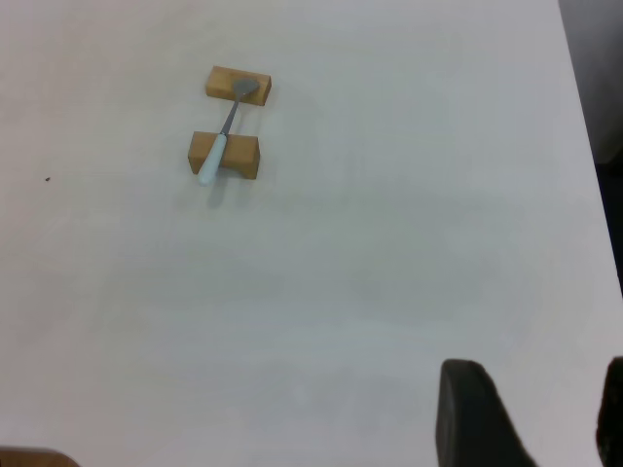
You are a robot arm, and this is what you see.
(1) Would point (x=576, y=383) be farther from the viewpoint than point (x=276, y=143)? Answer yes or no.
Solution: No
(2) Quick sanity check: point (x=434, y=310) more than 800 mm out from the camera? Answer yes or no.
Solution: No
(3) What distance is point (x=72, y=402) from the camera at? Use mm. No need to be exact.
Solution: 463 mm
